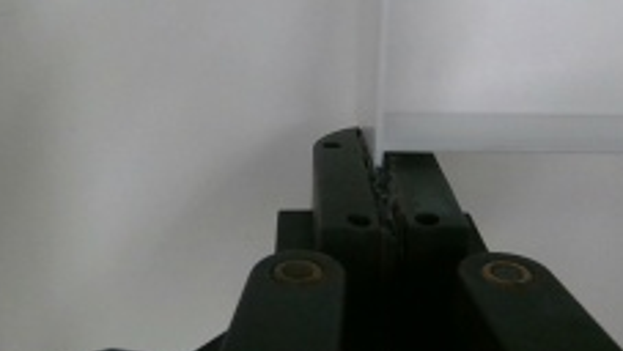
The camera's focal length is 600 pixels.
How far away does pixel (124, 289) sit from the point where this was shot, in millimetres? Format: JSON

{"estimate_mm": 183}

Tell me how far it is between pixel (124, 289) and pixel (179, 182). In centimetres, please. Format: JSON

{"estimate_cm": 3.9}

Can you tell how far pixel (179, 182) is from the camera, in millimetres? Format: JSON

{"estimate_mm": 173}

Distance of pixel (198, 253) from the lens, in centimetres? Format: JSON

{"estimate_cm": 17.9}

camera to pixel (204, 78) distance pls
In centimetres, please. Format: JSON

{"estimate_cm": 16.6}

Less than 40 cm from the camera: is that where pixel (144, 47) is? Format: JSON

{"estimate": true}

